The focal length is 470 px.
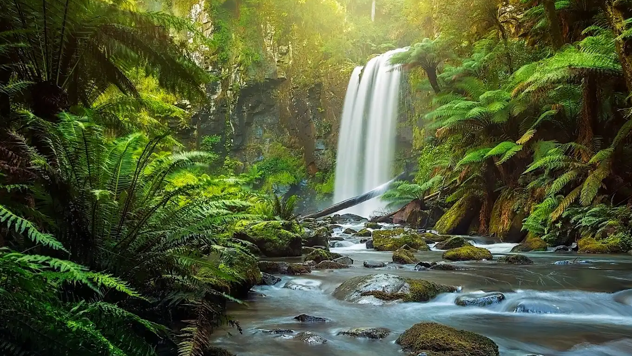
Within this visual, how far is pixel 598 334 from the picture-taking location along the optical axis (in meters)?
3.50

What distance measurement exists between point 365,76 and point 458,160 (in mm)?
10841

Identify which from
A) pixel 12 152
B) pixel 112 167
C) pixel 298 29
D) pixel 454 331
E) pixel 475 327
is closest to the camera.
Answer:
pixel 12 152

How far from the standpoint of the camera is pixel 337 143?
79.0 feet

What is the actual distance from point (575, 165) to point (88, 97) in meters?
8.39

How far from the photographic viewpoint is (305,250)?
9200mm

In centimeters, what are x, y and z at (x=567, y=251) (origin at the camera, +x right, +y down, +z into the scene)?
(463, 134, 825)

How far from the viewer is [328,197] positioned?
24.2 metres

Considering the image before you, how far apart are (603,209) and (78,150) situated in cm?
894

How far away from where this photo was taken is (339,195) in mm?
23362

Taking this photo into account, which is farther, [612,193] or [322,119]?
[322,119]

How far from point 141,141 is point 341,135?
20.7 metres

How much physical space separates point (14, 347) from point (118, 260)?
0.91 metres

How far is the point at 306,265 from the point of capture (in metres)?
6.92

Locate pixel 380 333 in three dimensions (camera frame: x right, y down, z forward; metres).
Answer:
(0.50, 1.20, 3.56)

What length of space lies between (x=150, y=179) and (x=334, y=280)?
12.5ft

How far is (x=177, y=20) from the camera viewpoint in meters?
5.34

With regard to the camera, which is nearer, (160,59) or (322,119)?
(160,59)

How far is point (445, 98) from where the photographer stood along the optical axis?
495 inches

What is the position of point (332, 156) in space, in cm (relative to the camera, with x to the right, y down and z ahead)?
(89, -114, 2463)

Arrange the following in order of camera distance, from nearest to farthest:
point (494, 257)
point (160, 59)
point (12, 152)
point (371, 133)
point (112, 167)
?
point (12, 152)
point (112, 167)
point (160, 59)
point (494, 257)
point (371, 133)

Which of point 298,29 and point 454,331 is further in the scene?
point 298,29

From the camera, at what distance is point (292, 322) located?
4.12 m
